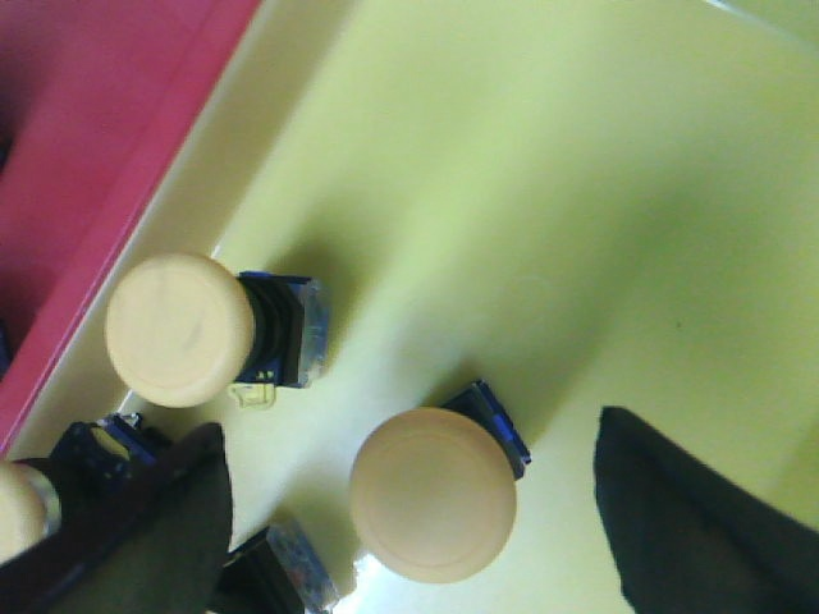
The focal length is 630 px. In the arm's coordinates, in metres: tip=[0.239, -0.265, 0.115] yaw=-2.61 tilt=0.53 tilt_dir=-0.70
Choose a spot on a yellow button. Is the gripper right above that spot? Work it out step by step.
Yellow button: pixel (433, 502)
Where the gripper would land: (444, 448)
Offset right in the picture: about -0.003 m
Offset up in the picture: about -0.011 m
Picture right, in the arm's axes = (cos(yaw), sin(yaw)) = (cos(-2.61), sin(-2.61)) = (-0.862, -0.507)
Picture up, in the arm's axes = (-sin(yaw), cos(yaw)) = (0.507, -0.862)
Move = offset right * picture right + offset up * picture up = -0.003 * (-0.862, -0.507) + (-0.011) * (0.507, -0.862) = (-0.003, 0.011) m
Goal = tip + move = (0.239, -0.265) + (-0.003, 0.011) = (0.236, -0.254) m
Length of the move = sqrt((-0.003)^2 + 0.011^2) = 0.011 m
Lined up (within 0.02 m)? 0.011 < 0.02, so yes
